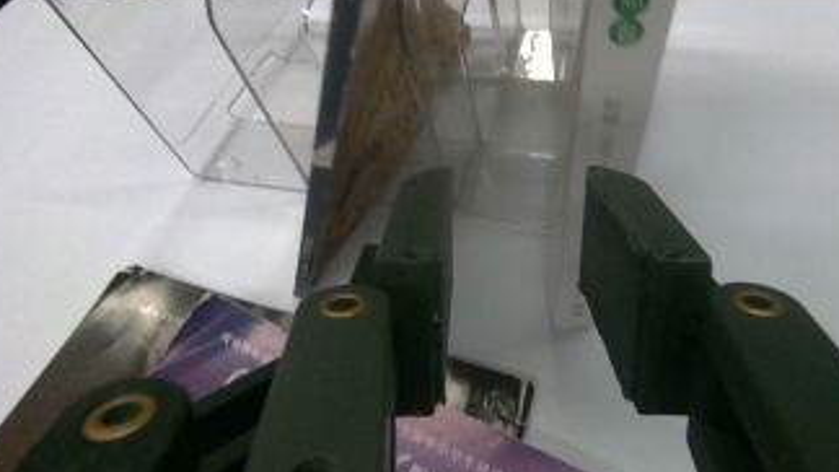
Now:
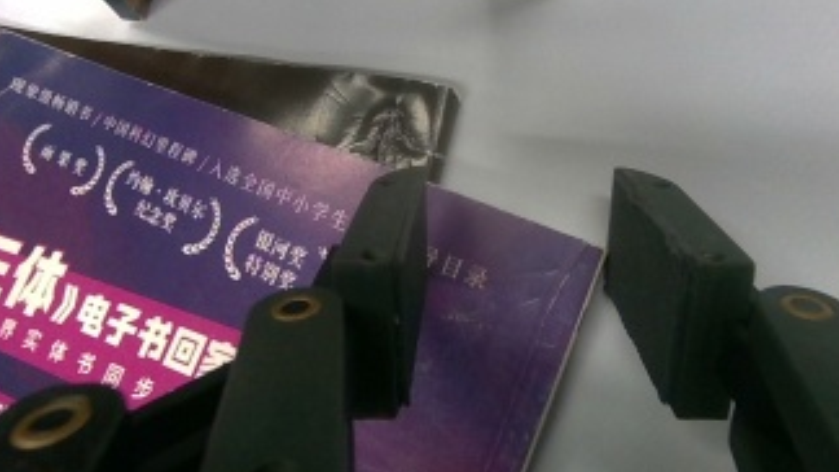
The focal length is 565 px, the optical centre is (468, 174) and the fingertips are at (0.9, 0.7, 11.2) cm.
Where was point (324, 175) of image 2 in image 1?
[459, 431]
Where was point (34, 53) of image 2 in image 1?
[242, 317]
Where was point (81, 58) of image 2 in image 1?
[276, 324]
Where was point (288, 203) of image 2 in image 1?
[434, 448]
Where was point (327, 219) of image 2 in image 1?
[460, 460]
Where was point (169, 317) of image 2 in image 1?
out of view
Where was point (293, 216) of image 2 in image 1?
[438, 457]
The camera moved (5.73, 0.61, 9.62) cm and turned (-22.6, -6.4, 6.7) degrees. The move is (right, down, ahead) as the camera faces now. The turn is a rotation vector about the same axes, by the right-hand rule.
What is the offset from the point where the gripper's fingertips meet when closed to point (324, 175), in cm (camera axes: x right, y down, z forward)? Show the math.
In image 1: (459, 431)
Lens distortion: small
Corrected for the turn = (459, 431) rotated by (22.6, 6.4, -6.7) degrees = (536, 189)
Disparity in x = 536 - 324 = 212 px
Pixels from centre = 536 - 468 = 68 px
Depth = (focal length * move right - pixels from centre * move ahead) / disparity = (565 * 5.73 - 68 * 9.62) / 212 = (3237.45 - 654.16) / 212 = 2583.29 / 212 = 12.2 cm
Right of the camera = (x - centre x) * depth / focal length = (324 - 468) * 12.2 / 565 = -3.1 cm
Down from the camera = (y - centre y) * depth / focal length = (175 - 174) * 12.2 / 565 = 0.0 cm
Offset = (right, down, depth) - fingertips = (-3.1, 0.0, 12.2) - (0.9, 0.7, 11.2) = (-4.0, -0.7, 1.0) cm
Between the fingers? maybe
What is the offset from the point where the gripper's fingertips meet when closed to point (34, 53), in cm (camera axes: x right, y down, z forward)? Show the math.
In image 1: (242, 317)
Lens distortion: small
Corrected for the turn = (242, 317) rotated by (22.6, 6.4, -6.7) degrees = (322, 110)
Disparity in x = 322 - 34 = 288 px
Pixels from centre = 322 - 468 = -146 px
Depth = (focal length * move right - pixels from centre * move ahead) / disparity = (565 * 5.73 - (-146) * 9.62) / 288 = (3237.45 - (-1404.52)) / 288 = 4641.97 / 288 = 16.1 cm
Right of the camera = (x - centre x) * depth / focal length = (34 - 468) * 16.1 / 565 = -12.4 cm
Down from the camera = (y - centre y) * depth / focal length = (53 - 174) * 16.1 / 565 = -3.4 cm
Offset = (right, down, depth) - fingertips = (-12.4, -3.4, 16.1) - (0.9, 0.7, 11.2) = (-13.3, -4.1, 4.9) cm
Between the fingers? no
